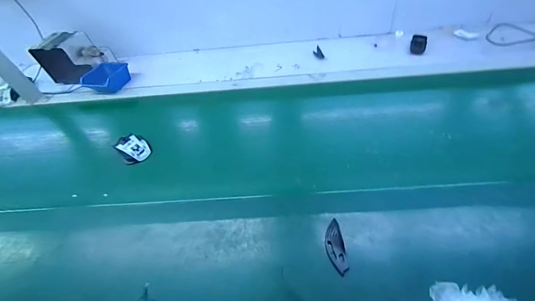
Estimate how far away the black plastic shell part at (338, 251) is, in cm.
51.2
